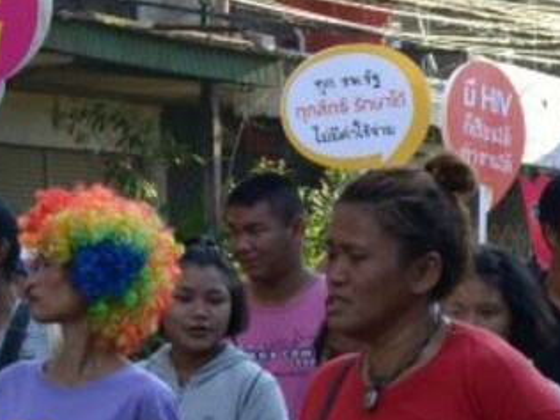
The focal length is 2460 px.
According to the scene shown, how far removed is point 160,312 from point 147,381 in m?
0.34

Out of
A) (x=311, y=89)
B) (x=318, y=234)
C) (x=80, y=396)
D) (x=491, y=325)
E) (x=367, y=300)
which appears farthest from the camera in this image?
(x=318, y=234)

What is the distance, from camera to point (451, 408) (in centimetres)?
445

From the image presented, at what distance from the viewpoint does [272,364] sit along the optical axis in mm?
6942

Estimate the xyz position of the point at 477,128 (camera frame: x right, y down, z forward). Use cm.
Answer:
(102, -42, 1272)

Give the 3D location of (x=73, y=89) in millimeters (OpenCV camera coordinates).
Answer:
(-1838, -1073, 22013)

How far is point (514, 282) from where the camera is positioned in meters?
6.63

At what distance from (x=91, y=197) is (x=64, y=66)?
14407 mm

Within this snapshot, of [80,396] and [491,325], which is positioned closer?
[80,396]

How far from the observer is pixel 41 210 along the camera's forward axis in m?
5.85

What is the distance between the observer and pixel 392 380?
455 centimetres

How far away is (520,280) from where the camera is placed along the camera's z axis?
6.62 meters

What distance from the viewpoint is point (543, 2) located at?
29.0 metres

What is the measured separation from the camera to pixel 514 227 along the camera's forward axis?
28.2m

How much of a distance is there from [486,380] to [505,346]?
5.6 inches

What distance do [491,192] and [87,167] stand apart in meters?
10.3

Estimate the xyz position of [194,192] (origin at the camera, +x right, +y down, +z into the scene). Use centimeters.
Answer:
(-80, -16, 2294)

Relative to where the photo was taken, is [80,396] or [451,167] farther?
[451,167]

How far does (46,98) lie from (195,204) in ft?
5.57

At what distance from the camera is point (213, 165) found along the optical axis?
2231 cm

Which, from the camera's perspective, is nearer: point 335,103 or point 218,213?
point 335,103

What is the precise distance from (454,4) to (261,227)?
59.5ft

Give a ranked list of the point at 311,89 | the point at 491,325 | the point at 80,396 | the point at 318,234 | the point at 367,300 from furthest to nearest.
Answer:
the point at 318,234, the point at 311,89, the point at 491,325, the point at 80,396, the point at 367,300
